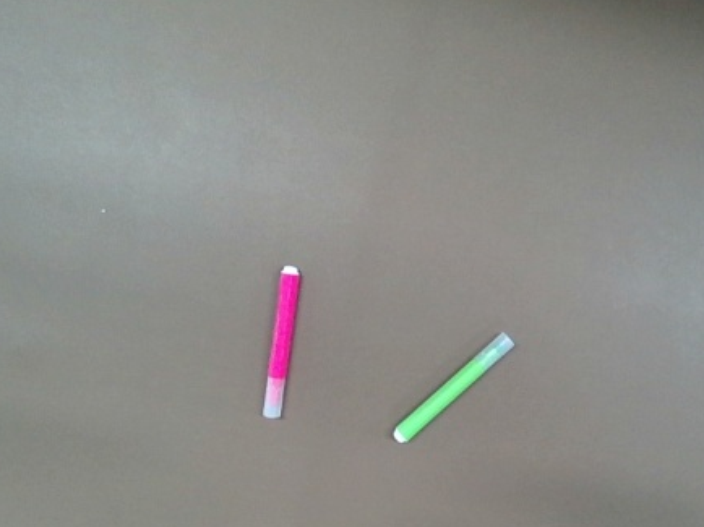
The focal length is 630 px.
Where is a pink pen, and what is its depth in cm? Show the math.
Pixel: (289, 278)
Opposite edges: (271, 418), (292, 267)
Size in pixels = √((292 − 271)² + (418 − 267)²) = 152 px
Actual size ≈ 13.5 cm
Depth = focal length × actual size ÷ size in pixels = 630 × 13.5 ÷ 152 = 56.0 cm
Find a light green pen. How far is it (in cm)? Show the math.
Pixel: (498, 347)
Opposite edges: (396, 439), (509, 338)
Size in pixels = √((509 − 396)² + (439 − 338)²) = 152 px
Actual size ≈ 13.4 cm
Depth = focal length × actual size ÷ size in pixels = 630 × 13.4 ÷ 152 = 55.5 cm
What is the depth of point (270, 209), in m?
0.541
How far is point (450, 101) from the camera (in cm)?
52.9
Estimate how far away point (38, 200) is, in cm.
54.2
